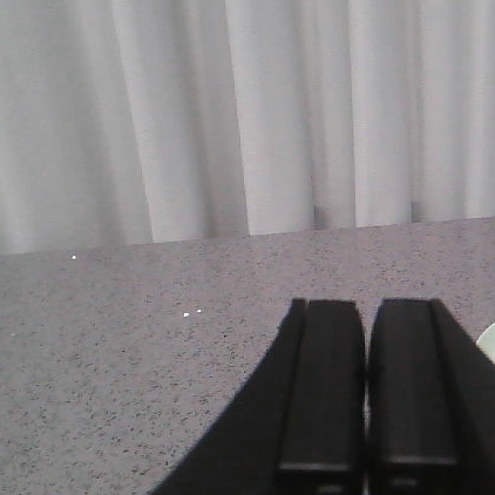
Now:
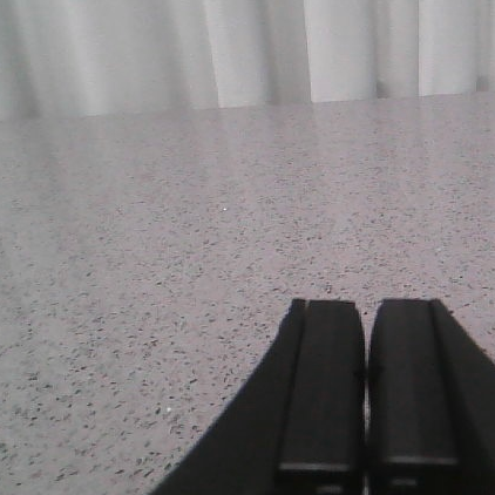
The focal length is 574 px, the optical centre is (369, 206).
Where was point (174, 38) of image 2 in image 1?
[105, 173]
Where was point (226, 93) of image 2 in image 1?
[161, 229]
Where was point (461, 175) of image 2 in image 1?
hidden
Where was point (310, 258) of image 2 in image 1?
out of view
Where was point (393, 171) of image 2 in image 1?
hidden
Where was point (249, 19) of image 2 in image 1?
[183, 157]
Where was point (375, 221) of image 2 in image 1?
hidden
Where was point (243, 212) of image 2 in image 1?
[174, 423]
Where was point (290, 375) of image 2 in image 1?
on the gripper
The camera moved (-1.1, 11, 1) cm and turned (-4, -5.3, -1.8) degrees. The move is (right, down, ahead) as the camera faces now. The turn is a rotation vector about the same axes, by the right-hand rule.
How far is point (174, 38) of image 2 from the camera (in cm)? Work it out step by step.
Same point in image 1: (105, 173)
Lens distortion: small
Without the rotation = (105, 173) rotated by (4, 5.3, 1.8) degrees = (167, 127)
Disparity in y = 127 - 38 = 89 px
Pixels from centre = 127 - 206 = -79 px
Depth = (focal length · move down - pixels from centre · move ahead) / disparity = (574 · 11 - (-79) · 1) / 89 = (6314 - (-79)) / 89 = 6393 / 89 = 71.8 cm
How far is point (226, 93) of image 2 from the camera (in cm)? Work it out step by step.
Same point in image 1: (161, 229)
Lens distortion: small
Without the rotation = (161, 229) rotated by (4, 5.3, 1.8) degrees = (219, 183)
Disparity in y = 183 - 93 = 90 px
Pixels from centre = 183 - 206 = -23 px
Depth = (focal length · move down - pixels from centre · move ahead) / disparity = (574 · 11 - (-23) · 1) / 90 = (6314 - (-23)) / 90 = 6337 / 90 = 70.4 cm
